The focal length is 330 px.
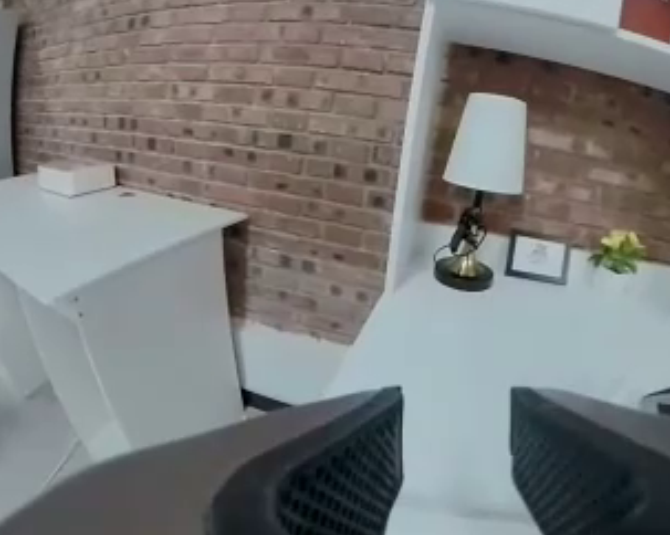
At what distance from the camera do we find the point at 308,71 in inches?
32.71

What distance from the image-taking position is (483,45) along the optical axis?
57.5 centimetres

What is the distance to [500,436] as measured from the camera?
31.9 centimetres

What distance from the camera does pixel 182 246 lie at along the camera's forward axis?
0.876 m

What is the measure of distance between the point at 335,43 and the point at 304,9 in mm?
138

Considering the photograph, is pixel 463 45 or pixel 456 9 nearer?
pixel 456 9

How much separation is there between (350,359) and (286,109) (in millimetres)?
725

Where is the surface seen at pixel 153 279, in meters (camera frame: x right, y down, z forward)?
(-0.428, 0.035, 0.809)

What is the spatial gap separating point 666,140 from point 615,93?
18.8cm

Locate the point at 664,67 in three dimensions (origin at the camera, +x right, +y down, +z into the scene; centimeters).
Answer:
(55.4, -35.3, 32.9)

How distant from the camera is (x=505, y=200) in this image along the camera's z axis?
2.442 feet

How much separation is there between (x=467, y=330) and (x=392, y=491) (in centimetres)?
45.4

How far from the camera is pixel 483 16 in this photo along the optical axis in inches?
16.54

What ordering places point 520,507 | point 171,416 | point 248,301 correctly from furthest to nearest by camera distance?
point 248,301 → point 171,416 → point 520,507

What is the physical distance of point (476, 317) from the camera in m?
0.545

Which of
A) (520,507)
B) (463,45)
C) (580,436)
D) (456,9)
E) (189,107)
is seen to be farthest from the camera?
(189,107)

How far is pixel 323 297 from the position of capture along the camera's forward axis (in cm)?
107.3

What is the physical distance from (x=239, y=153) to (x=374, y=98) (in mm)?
446

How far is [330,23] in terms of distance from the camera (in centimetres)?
75.9

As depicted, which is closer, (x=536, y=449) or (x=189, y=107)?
(x=536, y=449)

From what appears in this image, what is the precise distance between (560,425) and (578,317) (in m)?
0.616

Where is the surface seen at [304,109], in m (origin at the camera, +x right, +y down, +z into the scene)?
(-0.101, -0.420, 0.874)

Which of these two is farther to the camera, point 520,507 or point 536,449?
point 520,507
